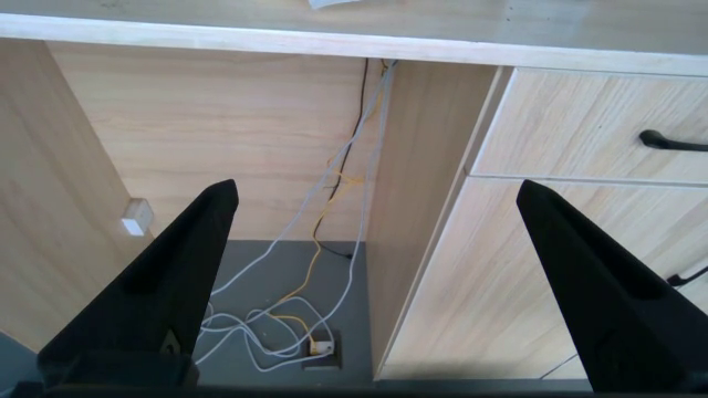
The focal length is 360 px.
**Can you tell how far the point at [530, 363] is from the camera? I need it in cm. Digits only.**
88.7

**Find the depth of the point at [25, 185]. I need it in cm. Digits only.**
79.6

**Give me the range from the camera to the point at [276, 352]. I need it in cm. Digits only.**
113.9

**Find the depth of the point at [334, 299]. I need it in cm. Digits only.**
125.1

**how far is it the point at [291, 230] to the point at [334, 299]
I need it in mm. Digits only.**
288

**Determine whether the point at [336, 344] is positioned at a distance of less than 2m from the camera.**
yes

